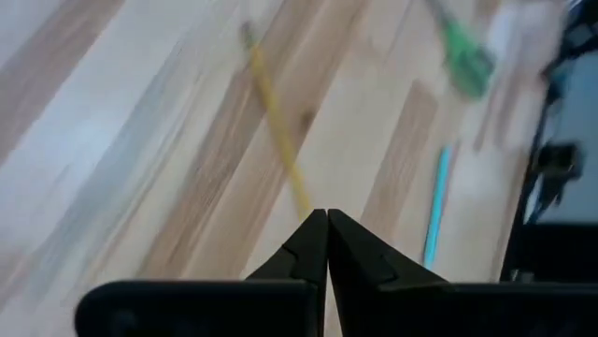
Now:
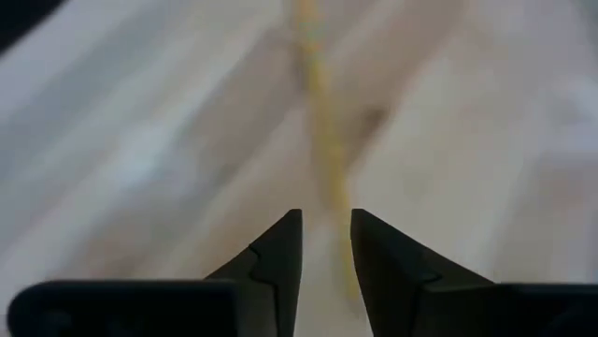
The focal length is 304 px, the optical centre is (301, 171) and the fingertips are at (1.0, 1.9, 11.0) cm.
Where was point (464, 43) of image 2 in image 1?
[356, 58]
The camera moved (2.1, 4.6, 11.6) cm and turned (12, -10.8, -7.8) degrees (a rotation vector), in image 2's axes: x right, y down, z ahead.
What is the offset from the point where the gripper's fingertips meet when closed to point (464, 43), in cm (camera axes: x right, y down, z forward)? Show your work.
Match in image 1: (356, 58)
Lens distortion: small
Without the rotation = (356, 58) rotated by (-12, 10.8, 7.8) degrees = (424, 134)
Shift in y = 134 - 43 = 91 px
Pixels from centre = 134 - 171 = -37 px
Depth = (focal length * move down - pixels from centre * move ahead) / shift = (304 * 4.6 - (-37) * 11.6) / 91 = (1398.4 - (-429.2)) / 91 = 1827.6 / 91 = 20.1 cm
Right of the camera: about 11.0 cm
Down from the camera: about -8.6 cm
From the fingertips = (right, down, depth) - fingertips = (11.0, -8.6, 20.1) - (1.0, 1.9, 11.0) = (10.0, -10.5, 9.1) cm
If I closed now, would that point be between the fingertips? no
